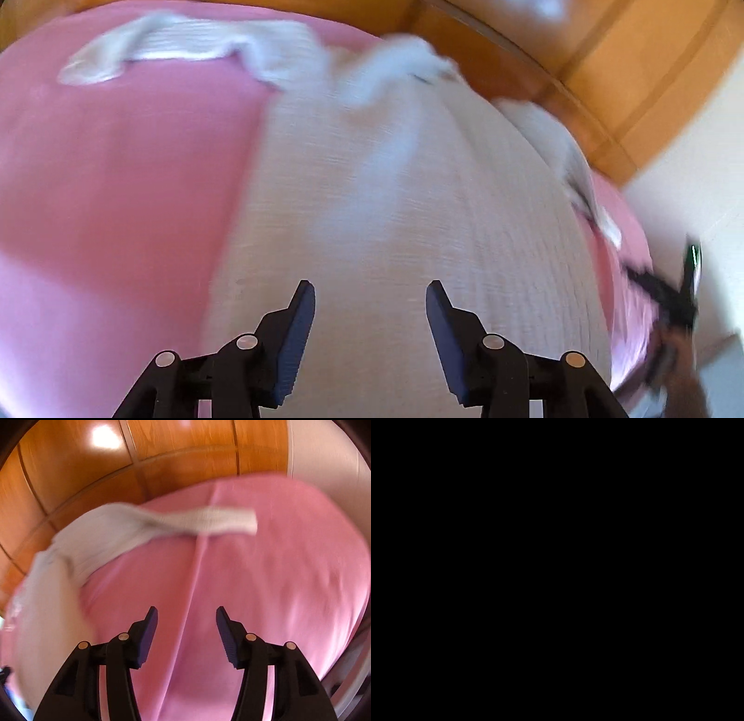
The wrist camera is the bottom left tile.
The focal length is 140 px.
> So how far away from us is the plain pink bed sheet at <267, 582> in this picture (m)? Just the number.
0.177
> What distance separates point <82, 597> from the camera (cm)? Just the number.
20.2
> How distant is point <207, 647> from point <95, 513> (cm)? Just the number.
27.7
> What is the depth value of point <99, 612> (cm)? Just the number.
18.2
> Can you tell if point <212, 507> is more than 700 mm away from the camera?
no
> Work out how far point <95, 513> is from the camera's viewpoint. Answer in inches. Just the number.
8.3
